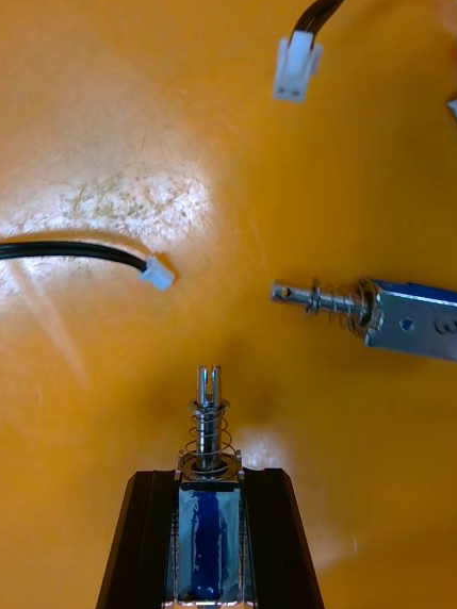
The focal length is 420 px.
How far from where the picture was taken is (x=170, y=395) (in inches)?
4.64

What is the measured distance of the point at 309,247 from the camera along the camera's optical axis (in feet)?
0.350

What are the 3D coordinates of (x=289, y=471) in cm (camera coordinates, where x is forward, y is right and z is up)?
(12.5, 1.8, -4.9)

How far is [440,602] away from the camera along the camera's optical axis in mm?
140

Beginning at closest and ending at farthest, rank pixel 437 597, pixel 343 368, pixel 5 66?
pixel 5 66, pixel 343 368, pixel 437 597

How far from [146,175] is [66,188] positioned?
0.021 meters

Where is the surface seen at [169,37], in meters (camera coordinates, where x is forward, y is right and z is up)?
(0.093, -0.014, 0.062)

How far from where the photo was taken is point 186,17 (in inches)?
3.62

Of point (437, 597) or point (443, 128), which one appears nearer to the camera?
point (443, 128)

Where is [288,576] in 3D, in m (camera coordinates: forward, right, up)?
(0.074, 0.010, -0.047)

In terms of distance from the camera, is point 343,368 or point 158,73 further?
point 343,368

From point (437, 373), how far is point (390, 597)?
0.257 ft

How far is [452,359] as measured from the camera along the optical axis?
0.320ft

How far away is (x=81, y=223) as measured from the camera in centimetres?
10.4

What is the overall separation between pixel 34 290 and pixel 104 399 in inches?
1.42

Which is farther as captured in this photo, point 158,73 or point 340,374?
point 340,374

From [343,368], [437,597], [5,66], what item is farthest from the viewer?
[437,597]

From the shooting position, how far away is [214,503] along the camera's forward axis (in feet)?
0.307

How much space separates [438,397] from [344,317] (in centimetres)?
3.9

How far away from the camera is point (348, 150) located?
0.101 meters

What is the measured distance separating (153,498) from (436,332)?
2.85 inches

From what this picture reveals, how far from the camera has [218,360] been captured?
0.115 m

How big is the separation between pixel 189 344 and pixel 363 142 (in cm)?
6.7
